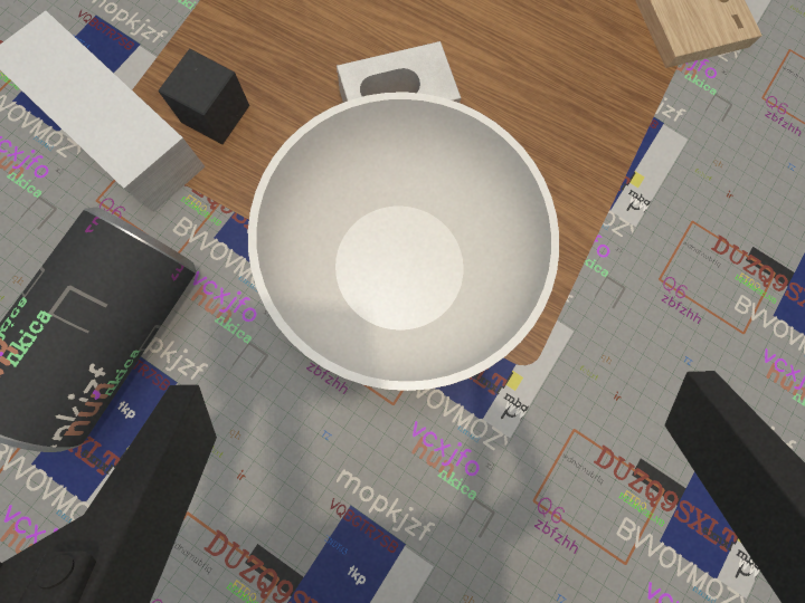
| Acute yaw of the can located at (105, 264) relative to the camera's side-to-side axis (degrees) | 61 deg |
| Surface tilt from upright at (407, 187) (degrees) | 47 deg |
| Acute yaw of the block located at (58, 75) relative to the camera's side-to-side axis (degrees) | 43 deg |
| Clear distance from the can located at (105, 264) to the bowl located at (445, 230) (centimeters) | 4.6 cm |
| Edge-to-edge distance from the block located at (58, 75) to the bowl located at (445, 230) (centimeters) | 7.2 cm |
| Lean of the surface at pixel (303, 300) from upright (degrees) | 33 deg |
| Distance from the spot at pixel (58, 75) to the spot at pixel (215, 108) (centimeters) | 9.4 cm |
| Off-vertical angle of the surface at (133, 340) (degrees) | 14 deg |
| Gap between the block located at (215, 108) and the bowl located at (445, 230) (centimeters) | 7.1 cm |
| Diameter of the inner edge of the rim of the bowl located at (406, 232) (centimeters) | 15.3 cm |
